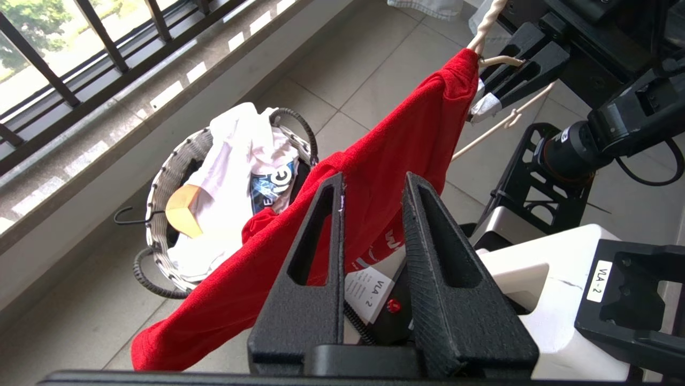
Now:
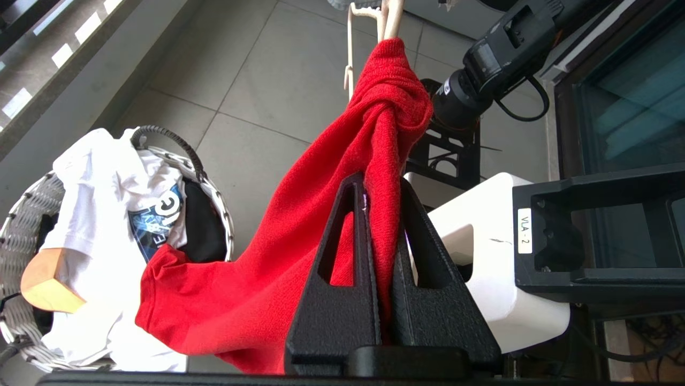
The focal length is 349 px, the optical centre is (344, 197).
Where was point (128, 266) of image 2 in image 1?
[238, 216]
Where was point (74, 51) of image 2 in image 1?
[246, 39]
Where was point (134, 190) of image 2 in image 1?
[260, 157]
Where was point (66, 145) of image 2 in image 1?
[217, 110]
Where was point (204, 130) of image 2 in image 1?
[323, 123]
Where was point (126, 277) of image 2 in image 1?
[234, 224]
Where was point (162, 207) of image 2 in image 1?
[277, 177]
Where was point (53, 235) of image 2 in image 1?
[196, 175]
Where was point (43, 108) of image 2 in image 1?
[213, 78]
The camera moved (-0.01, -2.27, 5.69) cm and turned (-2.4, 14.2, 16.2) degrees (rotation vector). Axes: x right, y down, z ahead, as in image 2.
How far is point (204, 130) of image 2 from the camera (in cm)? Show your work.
In image 1: (323, 123)
Lens distortion: small
With the camera's turn undone = (323, 123) rotated by (2.4, -14.2, -16.2) degrees = (210, 125)
Disparity in x = 210 - 204 = 6 px, too small to triangulate
Estimated depth ≈ 106.5 cm
